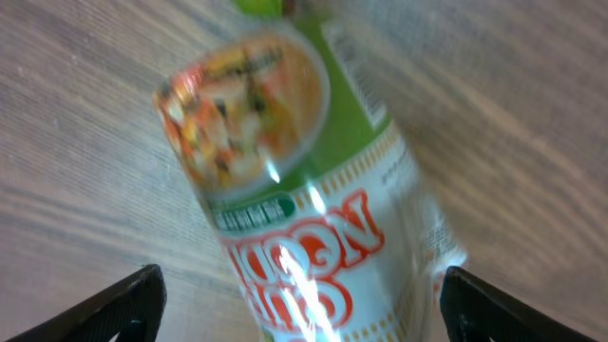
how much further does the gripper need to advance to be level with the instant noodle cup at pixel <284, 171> Still 12 millimetres.
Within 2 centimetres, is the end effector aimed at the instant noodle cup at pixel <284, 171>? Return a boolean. false
